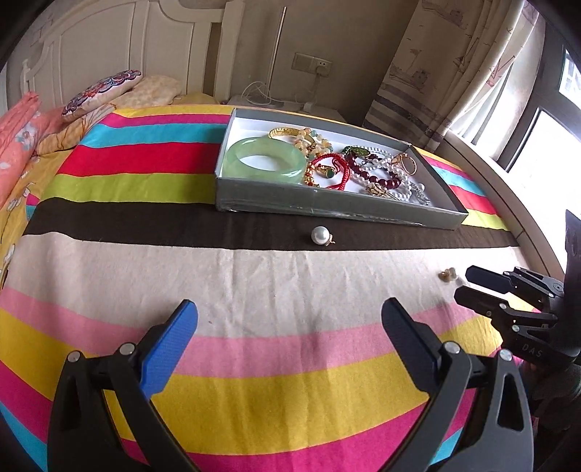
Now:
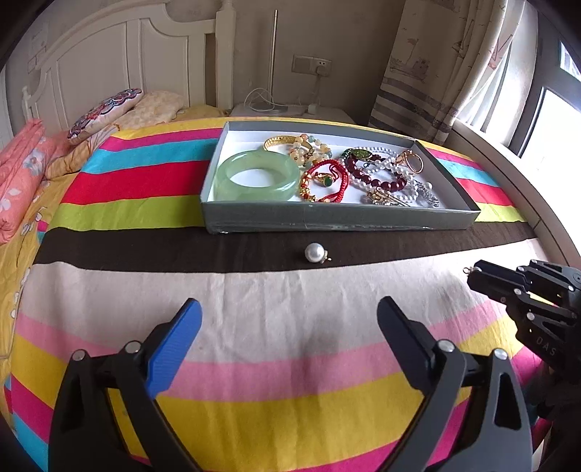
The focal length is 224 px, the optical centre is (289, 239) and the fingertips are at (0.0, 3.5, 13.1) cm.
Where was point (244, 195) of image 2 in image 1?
[254, 176]
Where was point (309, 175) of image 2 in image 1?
[313, 166]
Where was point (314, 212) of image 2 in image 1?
[321, 198]
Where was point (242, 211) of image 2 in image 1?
[255, 190]
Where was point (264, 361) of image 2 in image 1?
[275, 335]
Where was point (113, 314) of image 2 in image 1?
[113, 285]
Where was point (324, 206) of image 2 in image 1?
[330, 192]
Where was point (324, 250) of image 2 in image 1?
[329, 233]
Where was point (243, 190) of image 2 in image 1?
[253, 171]
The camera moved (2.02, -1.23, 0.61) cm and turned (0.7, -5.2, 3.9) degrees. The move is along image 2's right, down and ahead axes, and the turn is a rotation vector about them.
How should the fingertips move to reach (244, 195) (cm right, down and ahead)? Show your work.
In image 1: (254, 176)
Lens distortion: small
Corrected for the turn = (254, 176) rotated by (-0.7, 5.2, -3.9) degrees = (271, 181)
Shift in x = 271 − 244 = 27 px
Pixels from centre = 271 − 289 = -18 px
Depth = (focal length × move right − pixels from centre × move ahead) ÷ shift = (224 × 2.02 − (-18) × 0.61) ÷ 27 = (452.48 − (-10.98)) ÷ 27 = 463.46 ÷ 27 = 17.2 cm
Right of the camera ≈ -3.5 cm
Down from the camera ≈ -3.5 cm
Offset = (right, down, depth) − fingertips = (-3.5, -3.5, 17.2) − (0.0, 3.5, 13.1) = (-3.5, -7.0, 4.1) cm
Between the fingers? no
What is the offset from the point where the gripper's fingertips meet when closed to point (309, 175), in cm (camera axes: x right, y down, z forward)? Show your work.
In image 1: (313, 166)
Lens distortion: small
Corrected for the turn = (313, 166) rotated by (-0.7, 5.2, -3.9) degrees = (329, 166)
Shift in x = 329 − 309 = 20 px
Pixels from centre = 329 − 289 = 40 px
Depth = (focal length × move right − pixels from centre × move ahead) ÷ shift = (224 × 2.02 − 40 × 0.61) ÷ 20 = (452.48 − 24.4) ÷ 20 = 428.08 ÷ 20 = 21.4 cm
Right of the camera = (x − centre x) × depth ÷ focal length = (309 − 289) × 21.4 ÷ 224 = 1.9 cm
Down from the camera = (y − centre y) × depth ÷ focal length = (175 − 239) × 21.4 ÷ 224 = -6.1 cm
Offset = (right, down, depth) − fingertips = (1.9, -6.1, 21.4) − (0.0, 3.5, 13.1) = (1.9, -9.6, 8.3) cm
Between the fingers? no
